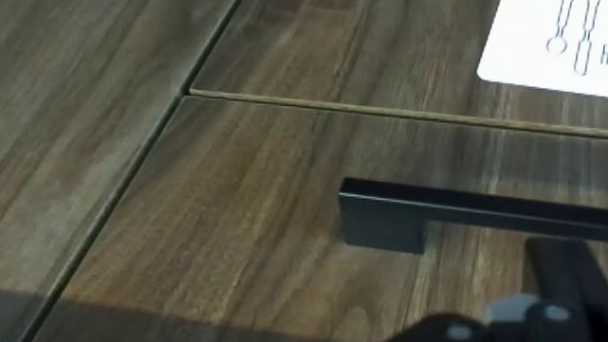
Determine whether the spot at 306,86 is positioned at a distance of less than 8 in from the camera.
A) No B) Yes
A

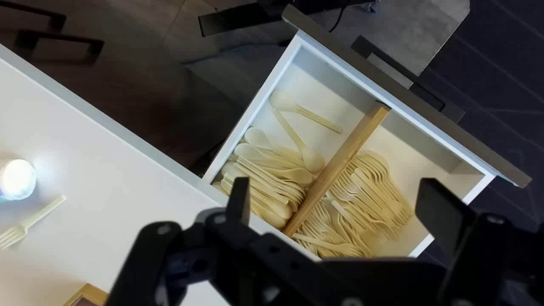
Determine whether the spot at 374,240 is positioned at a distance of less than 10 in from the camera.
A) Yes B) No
B

